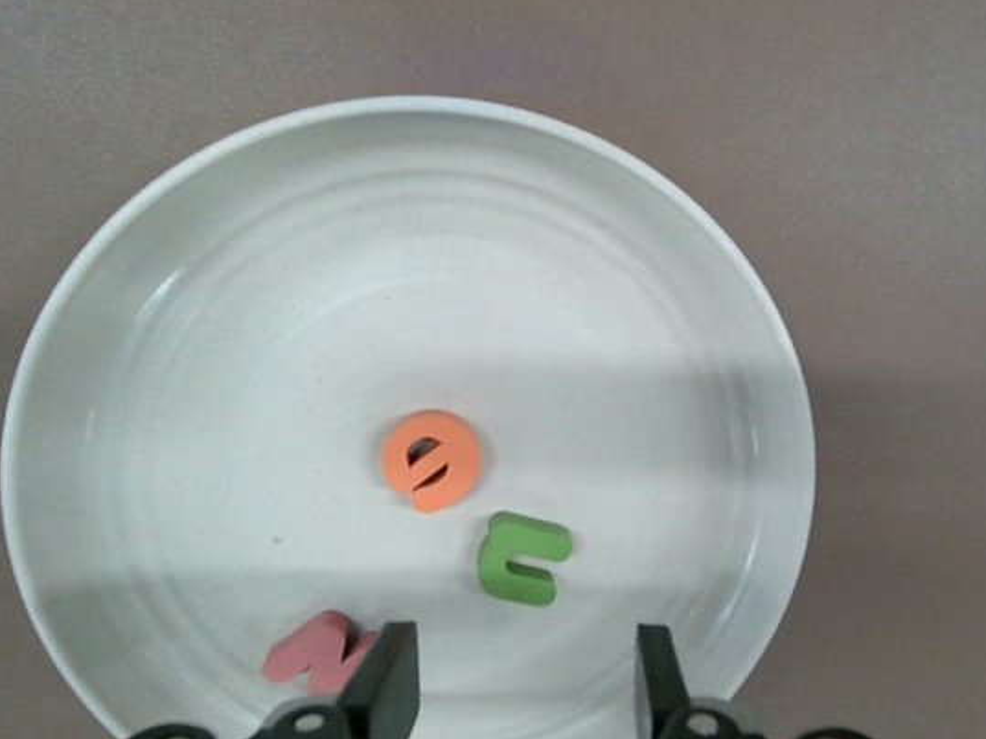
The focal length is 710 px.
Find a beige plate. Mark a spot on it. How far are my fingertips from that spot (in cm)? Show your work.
Where the fingertips would meet: pixel (529, 664), depth ~ 16.4 cm
Beige plate: pixel (205, 329), depth ~ 17.8 cm
Forward = object depth - fingertip depth = 17.8 - 16.4 = 1.4 cm
Right of the fingertips ~ -8.2 cm
Down from the fingertips ~ -7.9 cm
Distance = sqrt(forward**2 + right**2 + down**2) = sqrt(1.4**2 + (-8.2)**2 + (-7.9)**2) = 11.5 cm
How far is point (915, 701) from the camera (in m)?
0.244
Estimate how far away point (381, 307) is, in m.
0.186
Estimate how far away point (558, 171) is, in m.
0.173
